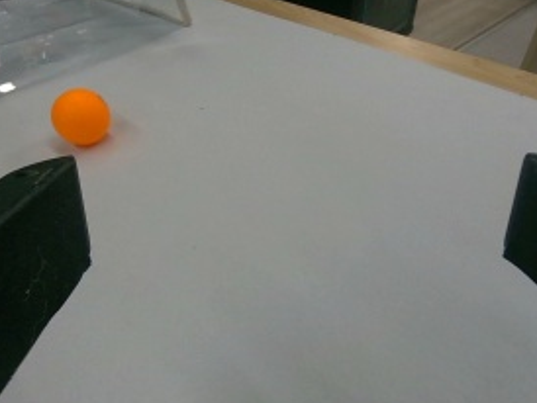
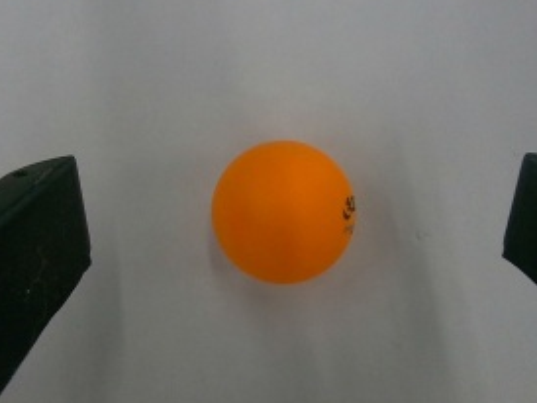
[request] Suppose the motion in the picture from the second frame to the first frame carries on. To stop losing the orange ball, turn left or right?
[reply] Left.
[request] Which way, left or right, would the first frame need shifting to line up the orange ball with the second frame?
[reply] Right.
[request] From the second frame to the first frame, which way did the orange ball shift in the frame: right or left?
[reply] Left.
